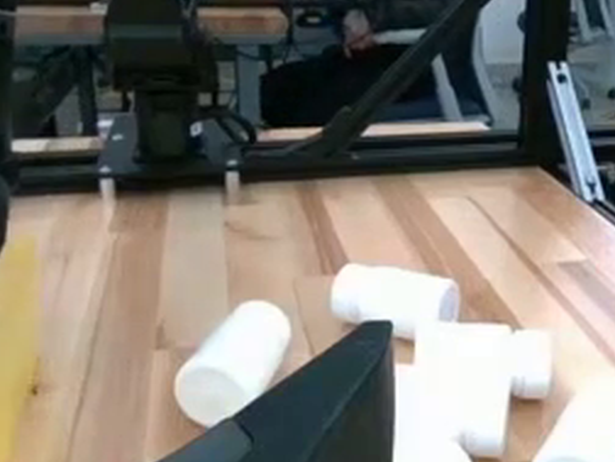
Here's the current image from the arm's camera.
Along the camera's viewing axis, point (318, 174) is 77 cm out.
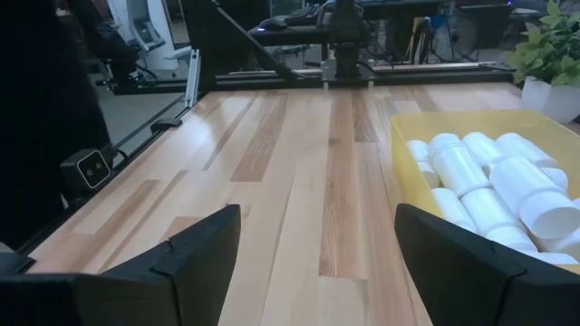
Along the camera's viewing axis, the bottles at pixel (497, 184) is 28 cm out.
